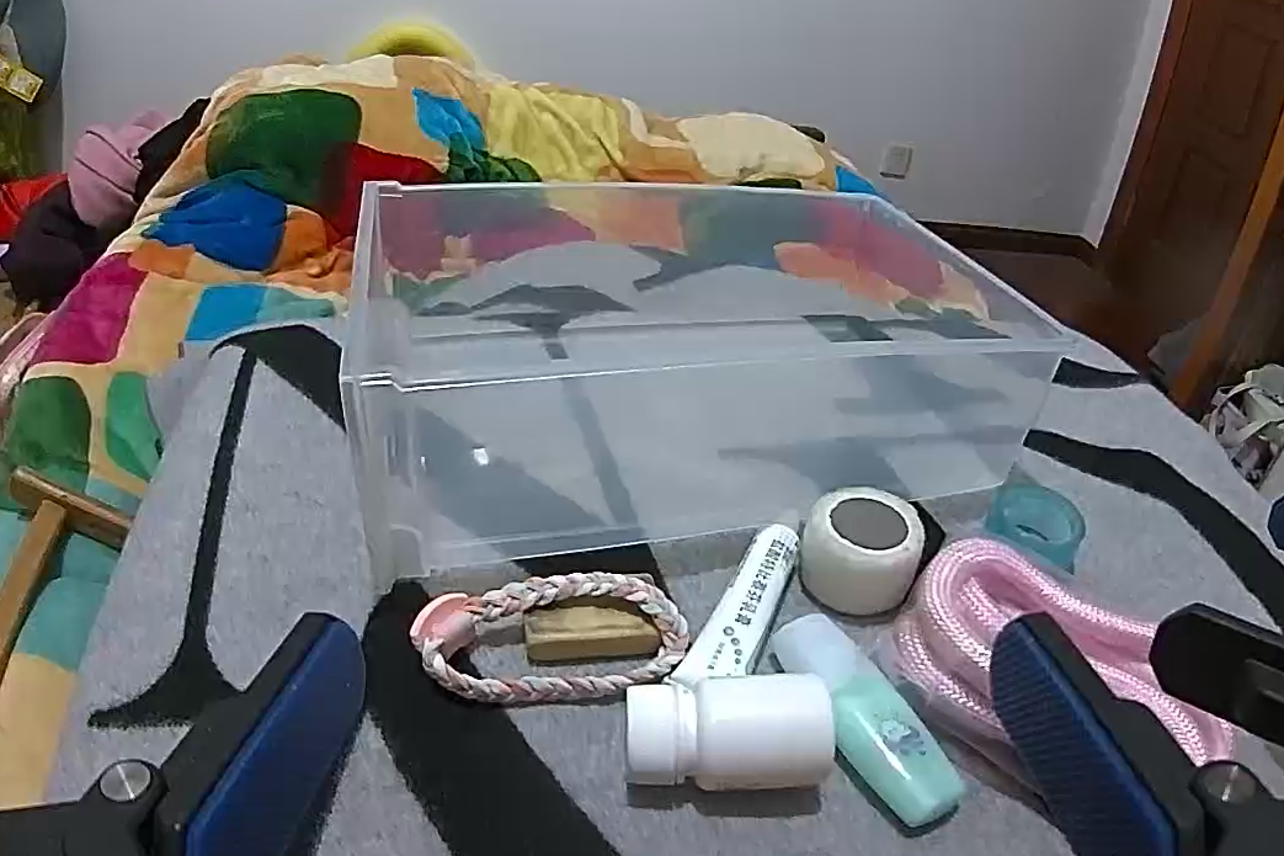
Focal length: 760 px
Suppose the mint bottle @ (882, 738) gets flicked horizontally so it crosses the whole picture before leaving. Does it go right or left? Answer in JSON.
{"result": "left"}
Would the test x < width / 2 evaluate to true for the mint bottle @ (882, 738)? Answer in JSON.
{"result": "no"}
